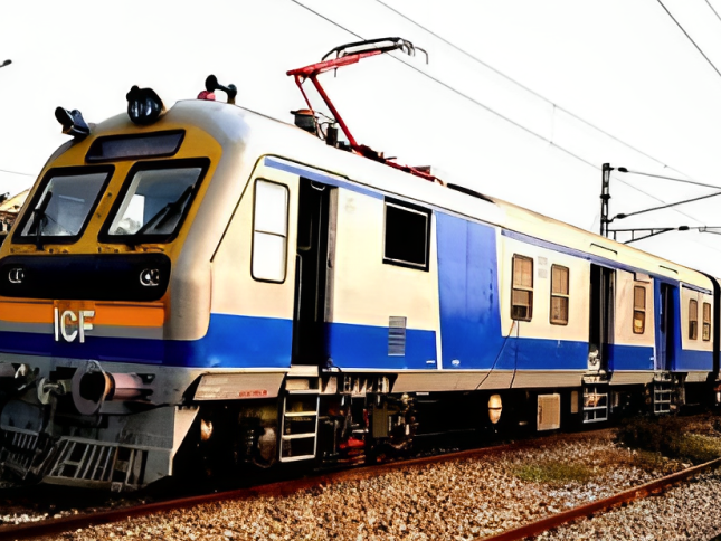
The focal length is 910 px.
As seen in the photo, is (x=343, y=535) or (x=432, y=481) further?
(x=432, y=481)

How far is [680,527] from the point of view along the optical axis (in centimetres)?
821

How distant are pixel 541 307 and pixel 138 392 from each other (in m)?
6.96

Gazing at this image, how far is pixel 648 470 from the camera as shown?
452 inches

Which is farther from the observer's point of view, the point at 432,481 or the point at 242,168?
the point at 432,481

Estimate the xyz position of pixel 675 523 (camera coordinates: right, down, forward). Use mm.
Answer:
(2908, 2335, 8323)

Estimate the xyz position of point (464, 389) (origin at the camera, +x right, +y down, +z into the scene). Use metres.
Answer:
(1.24, 1.42, 10.78)

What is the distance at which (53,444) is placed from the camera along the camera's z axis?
7365 millimetres

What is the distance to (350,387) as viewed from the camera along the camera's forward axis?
8.77 metres

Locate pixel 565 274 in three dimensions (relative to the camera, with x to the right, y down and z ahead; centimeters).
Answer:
(299, 6, 1324)

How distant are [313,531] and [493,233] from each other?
17.7ft

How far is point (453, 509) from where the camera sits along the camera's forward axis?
8.14 meters

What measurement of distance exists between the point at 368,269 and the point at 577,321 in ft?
18.8

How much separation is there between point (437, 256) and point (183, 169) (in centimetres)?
344

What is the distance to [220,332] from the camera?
717 cm

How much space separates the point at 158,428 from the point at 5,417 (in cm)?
172

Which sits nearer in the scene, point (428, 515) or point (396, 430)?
point (428, 515)

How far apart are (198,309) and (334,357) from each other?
1.79 metres

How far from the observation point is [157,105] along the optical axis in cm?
797

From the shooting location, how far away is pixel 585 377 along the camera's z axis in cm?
1402

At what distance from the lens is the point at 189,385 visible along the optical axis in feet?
22.8
